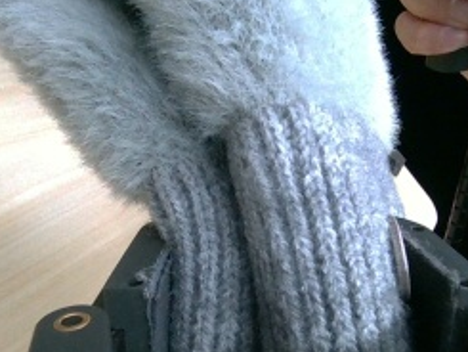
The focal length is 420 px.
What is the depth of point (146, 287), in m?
0.071
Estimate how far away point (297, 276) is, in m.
0.074
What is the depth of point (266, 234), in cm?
7.7
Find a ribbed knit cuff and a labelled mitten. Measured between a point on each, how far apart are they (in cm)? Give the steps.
Ribbed knit cuff: at (308, 159), depth ≈ 7.8 cm
Labelled mitten: at (65, 35), depth ≈ 8.5 cm
Gap in the image plane ≈ 5.5 cm
Depth gap = 8.5 − 7.8 = 0.7 cm
Total distance = √(gap in the image plane² + depth gap²) = √(5.5² + 0.7²) = 5.5 cm
